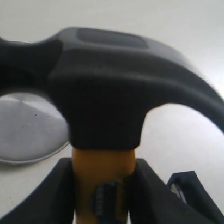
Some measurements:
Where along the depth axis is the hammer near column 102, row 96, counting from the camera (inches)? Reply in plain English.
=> In camera coordinates, the hammer near column 102, row 96 has a depth of 3.2 inches.
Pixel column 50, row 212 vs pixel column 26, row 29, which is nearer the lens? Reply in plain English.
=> In the comparison between pixel column 50, row 212 and pixel column 26, row 29, the closer to the camera is pixel column 50, row 212.
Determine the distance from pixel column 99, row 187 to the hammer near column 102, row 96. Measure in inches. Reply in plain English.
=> Going straight from pixel column 99, row 187 to the hammer near column 102, row 96 covers 1.5 inches.
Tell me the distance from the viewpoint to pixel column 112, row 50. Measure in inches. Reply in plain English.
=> The depth of pixel column 112, row 50 is 3.2 inches.
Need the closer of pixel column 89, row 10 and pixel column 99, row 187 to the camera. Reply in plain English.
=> Of the two, pixel column 89, row 10 and pixel column 99, row 187, the one nearest the camera is pixel column 99, row 187.
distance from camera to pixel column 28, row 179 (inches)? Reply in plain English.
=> The distance from the camera to pixel column 28, row 179 comes out to 14.8 inches.
